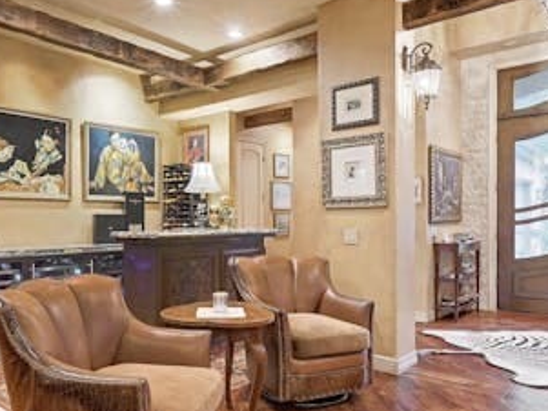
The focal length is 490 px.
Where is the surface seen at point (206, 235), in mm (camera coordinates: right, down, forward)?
(-675, 293, 4642)

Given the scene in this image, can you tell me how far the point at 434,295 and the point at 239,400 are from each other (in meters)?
3.47

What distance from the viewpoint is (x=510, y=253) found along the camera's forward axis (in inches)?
266

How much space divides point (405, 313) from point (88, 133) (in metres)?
4.04

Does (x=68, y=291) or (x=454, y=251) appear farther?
(x=454, y=251)

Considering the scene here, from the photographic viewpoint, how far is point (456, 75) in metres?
6.73

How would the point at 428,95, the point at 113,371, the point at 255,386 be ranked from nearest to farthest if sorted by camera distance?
the point at 113,371 < the point at 255,386 < the point at 428,95

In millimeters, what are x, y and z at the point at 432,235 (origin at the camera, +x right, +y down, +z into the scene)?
(1836, 369, 6158)

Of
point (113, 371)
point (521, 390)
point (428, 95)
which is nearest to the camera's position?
point (113, 371)

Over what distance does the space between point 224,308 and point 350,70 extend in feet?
7.93

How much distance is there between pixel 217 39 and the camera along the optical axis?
5228mm

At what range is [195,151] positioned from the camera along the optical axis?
22.9ft

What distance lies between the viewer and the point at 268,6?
4442 mm

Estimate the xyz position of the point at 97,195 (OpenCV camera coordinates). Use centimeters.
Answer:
(-221, -12, 580)

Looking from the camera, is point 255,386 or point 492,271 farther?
point 492,271

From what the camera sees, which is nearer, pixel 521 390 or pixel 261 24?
pixel 521 390

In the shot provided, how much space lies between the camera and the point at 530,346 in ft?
16.2

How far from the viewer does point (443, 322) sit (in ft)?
19.6

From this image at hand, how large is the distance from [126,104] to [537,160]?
5247mm

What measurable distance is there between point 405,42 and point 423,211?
229 centimetres

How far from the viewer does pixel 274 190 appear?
768cm

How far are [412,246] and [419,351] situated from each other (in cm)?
106

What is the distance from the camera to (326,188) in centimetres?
447
